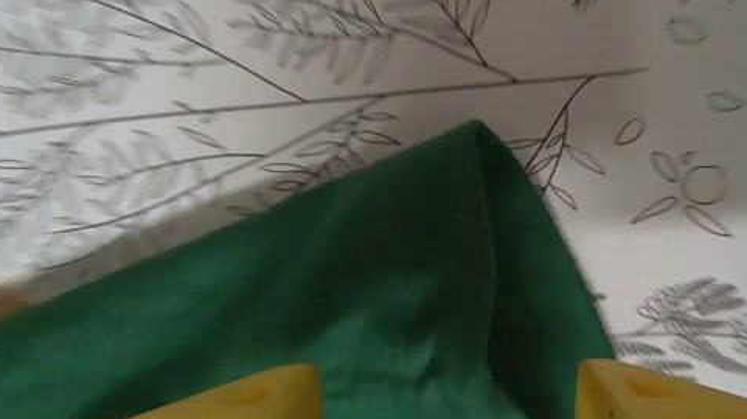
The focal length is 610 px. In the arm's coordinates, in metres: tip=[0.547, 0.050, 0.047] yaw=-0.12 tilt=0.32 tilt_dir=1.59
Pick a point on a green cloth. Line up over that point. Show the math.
Green cloth: pixel (418, 277)
Going straight down, the gripper lands at: (453, 332)
Offset right in the image ≈ -0.006 m
Offset up in the image ≈ 0.011 m
Image right, in the arm's axes = (cos(yaw), sin(yaw)) = (cos(-0.12), sin(-0.12)) = (0.993, -0.120)
Image up, in the arm's axes = (-sin(yaw), cos(yaw)) = (0.120, 0.993)
Move = offset right × image right + offset up × image up = -0.006 × (0.993, -0.120) + 0.011 × (0.120, 0.993) = (-0.005, 0.012) m
New position = tip + move = (0.547, 0.050) + (-0.005, 0.012) = (0.542, 0.062) m
Distance to move = √((-0.005)² + 0.012²) = 0.013 m
Lined up to begin with (within 0.02 m)? 0.013 < 0.02, so yes
